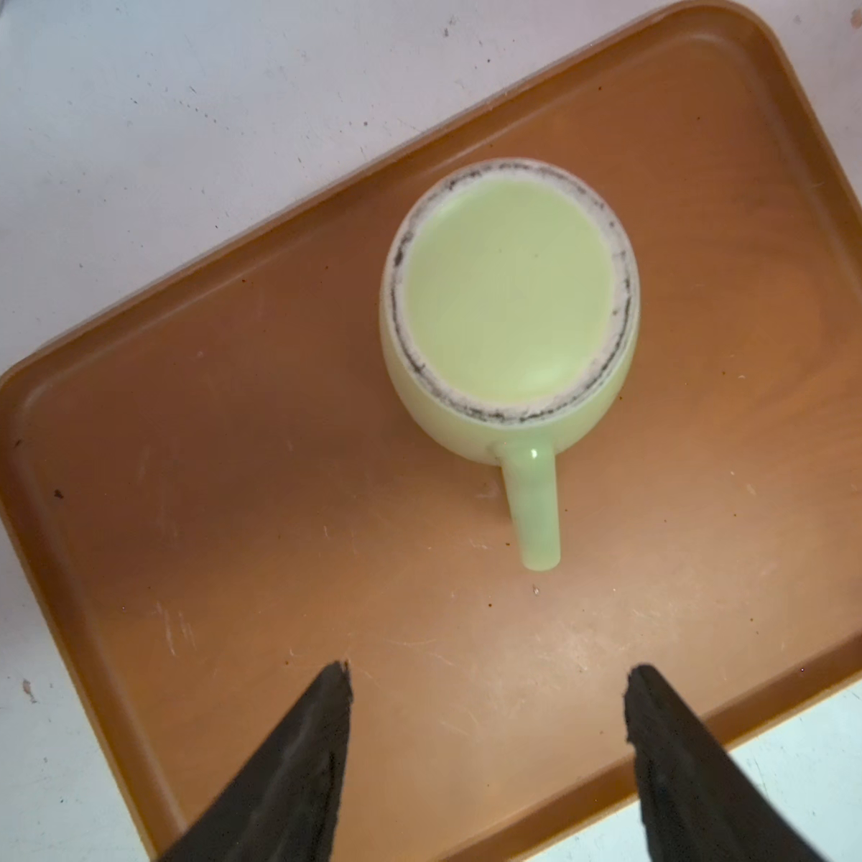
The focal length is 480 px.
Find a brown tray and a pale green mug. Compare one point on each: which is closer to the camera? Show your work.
Brown tray: pixel (246, 528), depth ≈ 21.2 cm
Pale green mug: pixel (509, 303), depth ≈ 11.1 cm
Depths: 11.1 < 21.2
Closer to the camera: pale green mug
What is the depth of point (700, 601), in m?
0.207
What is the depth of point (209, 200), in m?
0.218
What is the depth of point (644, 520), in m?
0.209
